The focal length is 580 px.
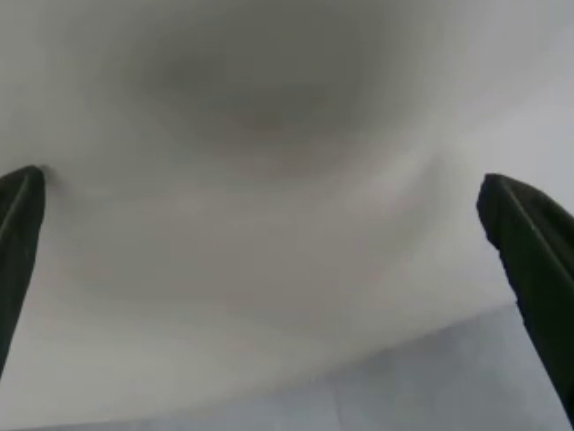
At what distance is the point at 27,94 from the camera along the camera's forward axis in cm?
15.0

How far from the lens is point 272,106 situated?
0.18 meters

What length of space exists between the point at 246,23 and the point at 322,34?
0.87 inches

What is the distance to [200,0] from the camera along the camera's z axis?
0.13 metres

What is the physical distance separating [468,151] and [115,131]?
137mm

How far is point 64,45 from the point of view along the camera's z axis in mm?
138

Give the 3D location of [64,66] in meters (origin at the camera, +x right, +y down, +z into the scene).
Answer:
(-0.058, -0.039, 0.144)

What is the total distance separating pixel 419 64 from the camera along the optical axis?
17.5cm

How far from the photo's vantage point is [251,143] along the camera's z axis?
0.20m

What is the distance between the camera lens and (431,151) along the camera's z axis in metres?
0.23

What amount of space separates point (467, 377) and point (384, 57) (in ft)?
1.90

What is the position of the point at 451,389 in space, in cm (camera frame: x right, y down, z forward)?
(18.2, 19.6, 67.8)

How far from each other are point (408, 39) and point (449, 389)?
589mm

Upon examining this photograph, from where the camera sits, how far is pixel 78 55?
142 millimetres

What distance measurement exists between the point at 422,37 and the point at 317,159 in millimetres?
63

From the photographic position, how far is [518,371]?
655 mm

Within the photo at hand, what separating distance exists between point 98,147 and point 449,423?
0.60m

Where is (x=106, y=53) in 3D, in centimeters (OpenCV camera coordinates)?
(-4.6, -4.2, 14.4)
